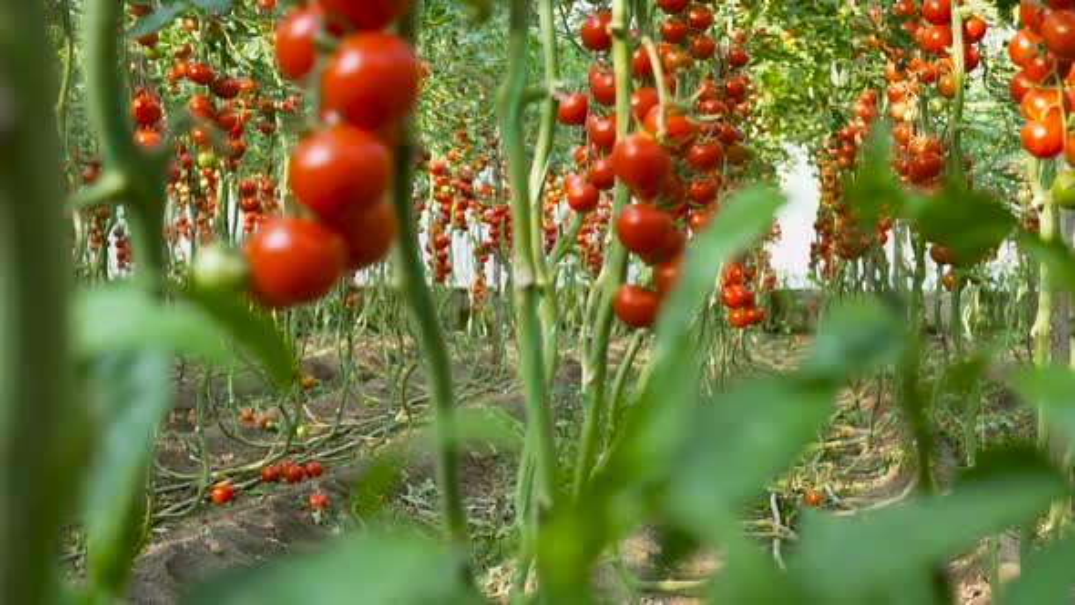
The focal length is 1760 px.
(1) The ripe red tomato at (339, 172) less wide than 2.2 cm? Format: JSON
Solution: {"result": false}
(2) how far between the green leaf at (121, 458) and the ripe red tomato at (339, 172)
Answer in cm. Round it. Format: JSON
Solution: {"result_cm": 19}
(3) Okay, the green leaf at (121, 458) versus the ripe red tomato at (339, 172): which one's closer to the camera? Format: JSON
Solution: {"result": "green leaf"}
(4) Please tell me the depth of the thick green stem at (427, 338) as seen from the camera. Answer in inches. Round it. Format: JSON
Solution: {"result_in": 33}
